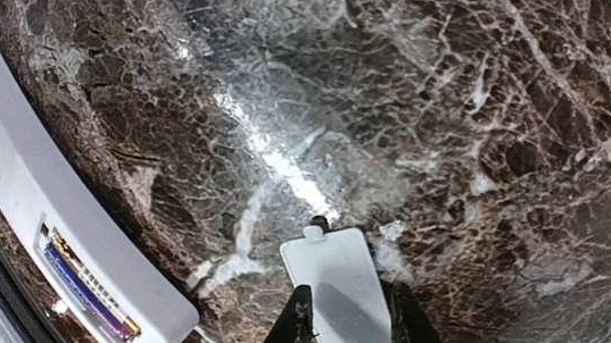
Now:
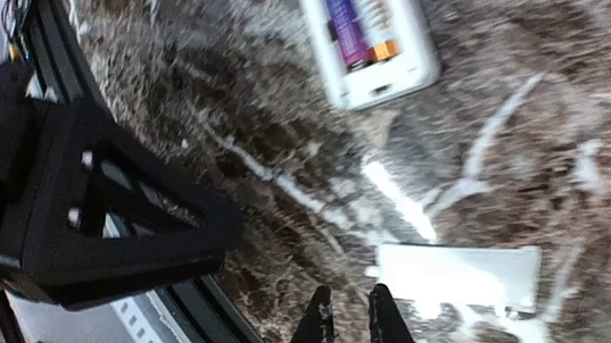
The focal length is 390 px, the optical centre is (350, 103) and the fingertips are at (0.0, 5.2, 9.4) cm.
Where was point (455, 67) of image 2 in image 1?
[212, 119]
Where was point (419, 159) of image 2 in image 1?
[185, 227]
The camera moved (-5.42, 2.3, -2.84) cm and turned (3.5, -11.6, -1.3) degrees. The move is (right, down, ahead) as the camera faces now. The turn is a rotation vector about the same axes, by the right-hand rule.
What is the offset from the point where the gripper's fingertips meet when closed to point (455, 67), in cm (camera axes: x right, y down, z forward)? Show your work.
Match in image 1: (212, 119)
Lens distortion: small
Without the rotation = (212, 119) rotated by (-3.5, 11.6, 1.3) degrees = (295, 140)
Parallax in x = 295 − 455 = -160 px
Pixels from centre = 295 − 350 = -55 px
Depth = (focal length × move right − pixels from centre × move ahead) ÷ parallax = (390 × (-5.42) − (-55) × (-2.84)) ÷ (-160) = (-2113.8 − 156.2) ÷ (-160) = -2270 ÷ (-160) = 14.2 cm
Right of the camera ≈ 4.0 cm
Down from the camera ≈ -1.3 cm
From the fingertips = (right, down, depth) − fingertips = (4.0, -1.3, 14.2) − (0.0, 5.2, 9.4) = (4.0, -6.5, 4.8) cm
Is that point where the fingertips would close? no
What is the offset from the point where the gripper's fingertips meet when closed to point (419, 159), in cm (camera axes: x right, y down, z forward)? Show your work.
Match in image 1: (185, 227)
Lens distortion: too large to triangulate
Estimated depth ≈ 14.2 cm
Right of the camera = (x − centre x) × depth ÷ focal length = (419 − 350) × 14.2 ÷ 390 = 2.5 cm
Down from the camera = (y − centre y) × depth ÷ focal length = (159 − 103) × 14.2 ÷ 390 = 2.0 cm
From the fingertips = (right, down, depth) − fingertips = (2.5, 2.0, 14.2) − (0.0, 5.2, 9.4) = (2.5, -3.2, 4.8) cm
Is that point where the fingertips would close? no
